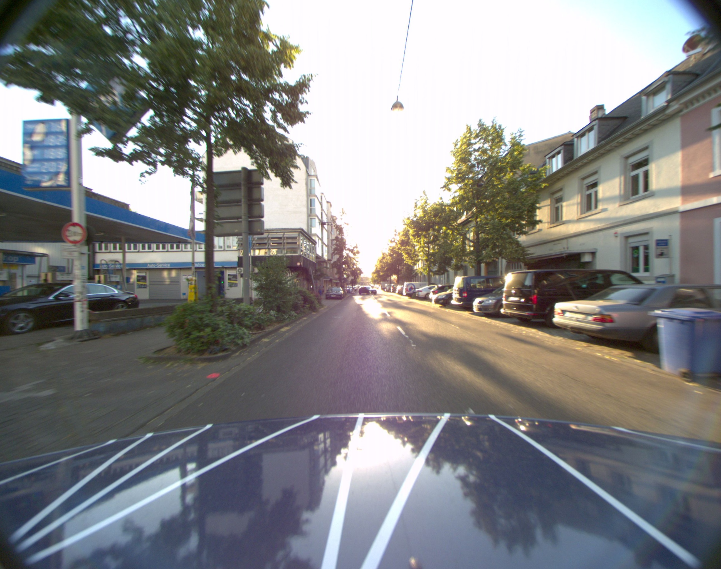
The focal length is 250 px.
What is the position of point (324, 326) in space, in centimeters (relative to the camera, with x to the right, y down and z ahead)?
(-150, 159, 1020)

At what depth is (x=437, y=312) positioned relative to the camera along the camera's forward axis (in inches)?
592

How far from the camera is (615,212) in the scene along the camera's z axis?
12296mm

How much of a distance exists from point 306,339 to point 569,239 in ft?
54.0

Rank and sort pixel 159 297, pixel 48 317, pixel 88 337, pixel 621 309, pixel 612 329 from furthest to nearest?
pixel 159 297 → pixel 48 317 → pixel 88 337 → pixel 621 309 → pixel 612 329

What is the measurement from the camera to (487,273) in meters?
25.7

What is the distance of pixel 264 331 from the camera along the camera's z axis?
788 centimetres

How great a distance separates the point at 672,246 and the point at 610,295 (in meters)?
7.40

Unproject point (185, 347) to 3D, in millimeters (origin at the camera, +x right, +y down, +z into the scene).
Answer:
(-3666, 1247, 5257)

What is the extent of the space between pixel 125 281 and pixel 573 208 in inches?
1015

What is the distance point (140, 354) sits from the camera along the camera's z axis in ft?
19.8

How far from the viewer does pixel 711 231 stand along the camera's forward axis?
29.3ft

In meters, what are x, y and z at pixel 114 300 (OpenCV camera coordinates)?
(-9.63, 0.52, 9.87)

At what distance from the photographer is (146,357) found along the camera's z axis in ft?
18.7

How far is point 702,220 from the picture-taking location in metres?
9.15

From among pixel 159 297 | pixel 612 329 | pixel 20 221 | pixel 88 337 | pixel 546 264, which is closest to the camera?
pixel 612 329

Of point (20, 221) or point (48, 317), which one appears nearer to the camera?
point (48, 317)

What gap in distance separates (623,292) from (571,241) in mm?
11046

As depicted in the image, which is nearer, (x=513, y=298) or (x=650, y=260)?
(x=513, y=298)

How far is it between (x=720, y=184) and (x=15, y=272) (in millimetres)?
32939

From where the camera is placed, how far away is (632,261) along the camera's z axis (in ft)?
38.8

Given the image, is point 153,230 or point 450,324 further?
point 153,230

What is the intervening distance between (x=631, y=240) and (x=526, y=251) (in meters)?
4.46
